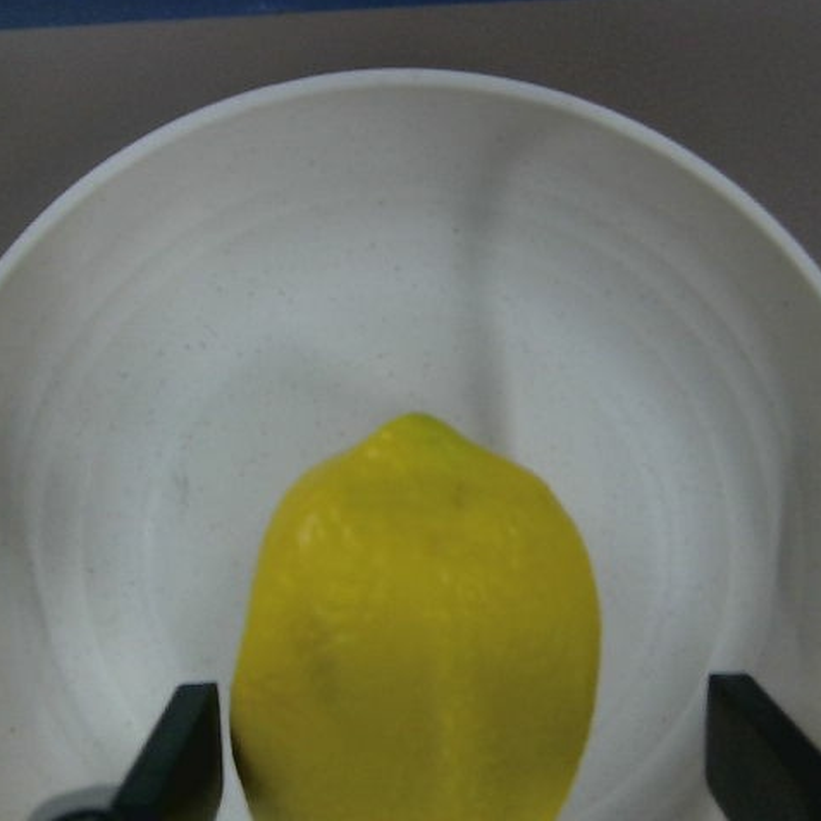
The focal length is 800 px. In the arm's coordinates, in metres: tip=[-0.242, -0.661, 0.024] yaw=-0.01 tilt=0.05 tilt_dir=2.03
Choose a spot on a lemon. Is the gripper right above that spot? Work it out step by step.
Lemon: at (417, 673)
Going straight down, the gripper lands at: (458, 696)
Offset right in the picture ~ -0.007 m
Offset up in the picture ~ 0.022 m
Picture right, in the arm's axes = (cos(yaw), sin(yaw)) = (cos(-0.01), sin(-0.01)) = (1.000, -0.010)
Picture up, in the arm's axes = (-sin(yaw), cos(yaw)) = (0.010, 1.000)
Move = offset right * picture right + offset up * picture up = -0.007 * (1.000, -0.010) + 0.022 * (0.010, 1.000) = (-0.007, 0.022) m
Target = tip + move = (-0.242, -0.661) + (-0.007, 0.022) = (-0.249, -0.639) m
Distance to move = sqrt((-0.007)**2 + 0.022**2) = 0.023 m
Lined up (within 0.02 m)? 0.023 >= 0.02, so no
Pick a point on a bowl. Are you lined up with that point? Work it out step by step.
Bowl: at (324, 257)
Going straight down, the gripper lands at: (458, 696)
Offset right in the picture ~ -0.025 m
Offset up in the picture ~ 0.089 m
Picture right, in the arm's axes = (cos(yaw), sin(yaw)) = (cos(-0.01), sin(-0.01)) = (1.000, -0.010)
Picture up, in the arm's axes = (-sin(yaw), cos(yaw)) = (0.010, 1.000)
Move = offset right * picture right + offset up * picture up = -0.025 * (1.000, -0.010) + 0.089 * (0.010, 1.000) = (-0.024, 0.089) m
Target = tip + move = (-0.242, -0.661) + (-0.024, 0.089) = (-0.266, -0.572) m
Distance to move = sqrt((-0.024)**2 + 0.089**2) = 0.092 m
Lined up (within 0.02 m)? 0.092 >= 0.02, so no
